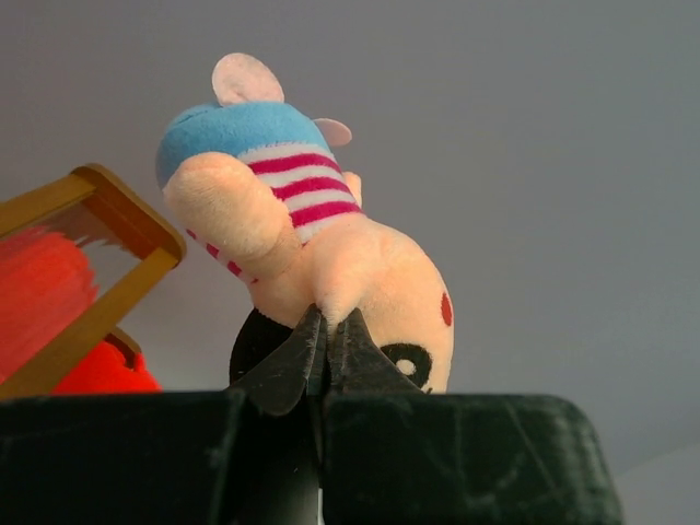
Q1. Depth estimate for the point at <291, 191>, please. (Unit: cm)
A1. Depth: 15.5 cm.

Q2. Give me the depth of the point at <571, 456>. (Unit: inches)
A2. 1.2 in or so.

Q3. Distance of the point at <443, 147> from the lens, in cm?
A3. Estimated at 42.6 cm.

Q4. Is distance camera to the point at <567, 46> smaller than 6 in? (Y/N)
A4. N

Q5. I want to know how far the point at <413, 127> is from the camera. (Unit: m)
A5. 0.413 m from the camera.

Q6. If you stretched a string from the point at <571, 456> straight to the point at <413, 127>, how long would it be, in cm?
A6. About 41.3 cm, straight-line.

